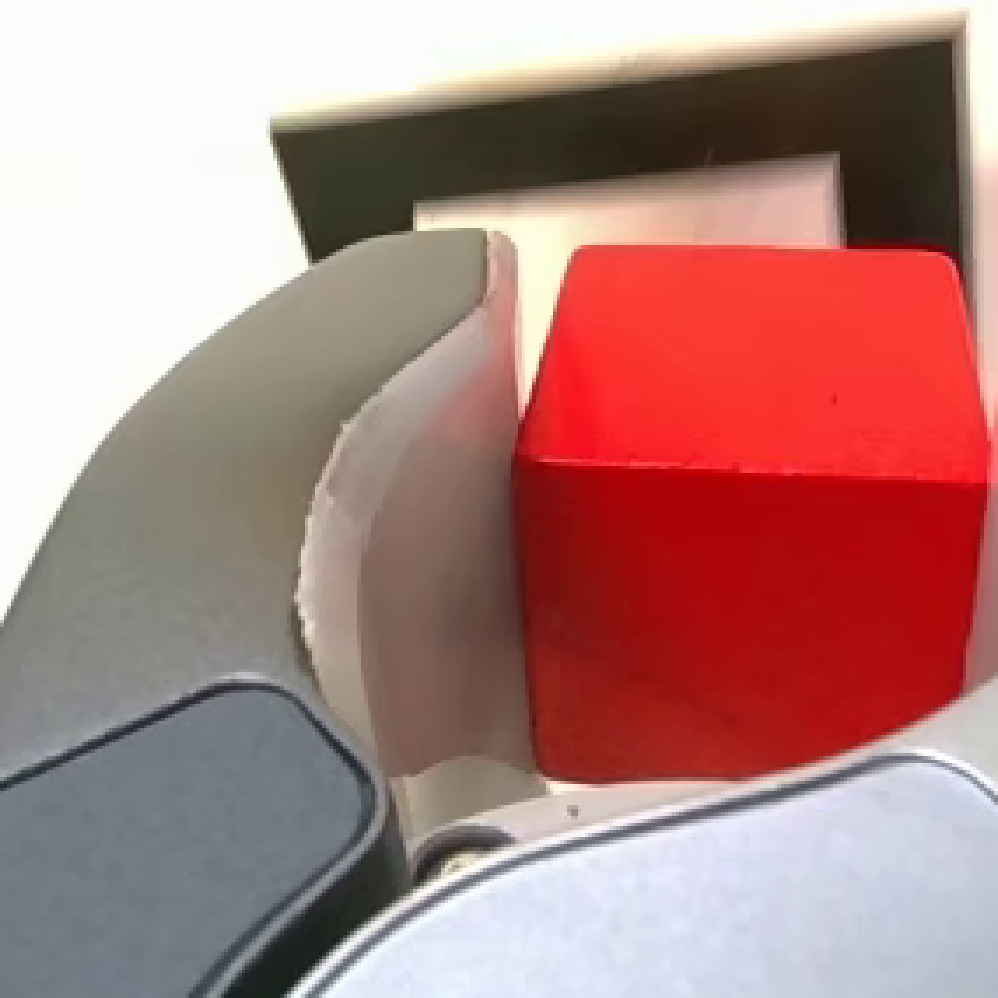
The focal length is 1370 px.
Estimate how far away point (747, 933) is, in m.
0.06
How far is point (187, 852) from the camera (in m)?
0.07
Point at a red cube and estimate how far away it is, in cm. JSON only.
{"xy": [691, 562], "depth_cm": 11.5}
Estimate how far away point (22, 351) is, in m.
0.23
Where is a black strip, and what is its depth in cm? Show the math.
Location: (887, 110)
Edges: (286, 174), (965, 160)
Span in pixels = √((965 - 286)² + (174 - 160)²) = 679 px
Real span ≈ 9.7 cm
Distance from the camera = focal length · real span / span in pixels = 1370 · 9.7 / 679 = 19.6 cm
